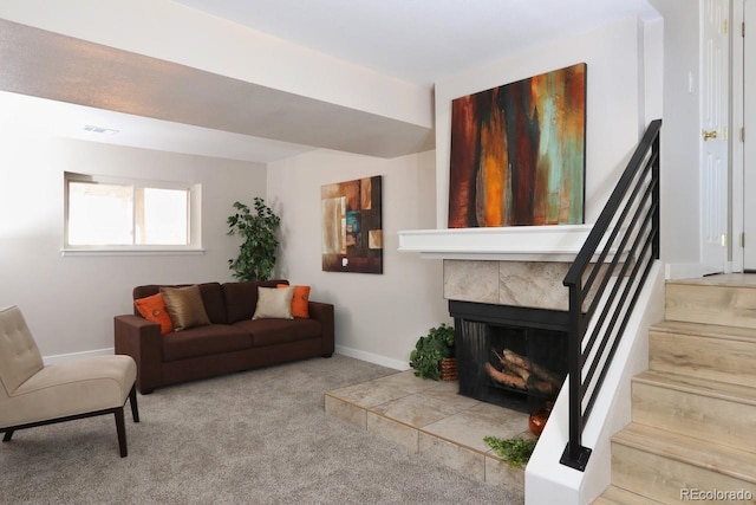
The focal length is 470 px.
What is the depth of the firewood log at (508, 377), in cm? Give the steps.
Edges: (484, 367), (526, 387)
Real size: about 31.0 cm
Apparent size = sqrt((526 - 484)^2 + (387 - 367)^2) = 47 px
Distance = focal length * real size / apparent size = 470 * 31.0 / 47 = 310.0 cm
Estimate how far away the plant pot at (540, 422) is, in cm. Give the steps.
Edges: (550, 403), (535, 437)
Real size: about 19.1 cm
Apparent size = sqrt((550 - 535)^2 + (437 - 403)^2) = 37 px
Distance = focal length * real size / apparent size = 470 * 19.1 / 37 = 242.6 cm
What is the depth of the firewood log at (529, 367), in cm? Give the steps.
Edges: (502, 354), (562, 381)
Real size: about 42.6 cm
Apparent size = sqrt((562 - 502)^2 + (381 - 354)^2) = 66 px
Distance = focal length * real size / apparent size = 470 * 42.6 / 66 = 303.4 cm
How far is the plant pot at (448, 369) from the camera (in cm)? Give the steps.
Edges: (448, 357), (448, 381)
Real size: about 18.2 cm
Apparent size = 381 - 357 = 24 px
Distance = focal length * real size / apparent size = 470 * 18.2 / 24 = 356.4 cm
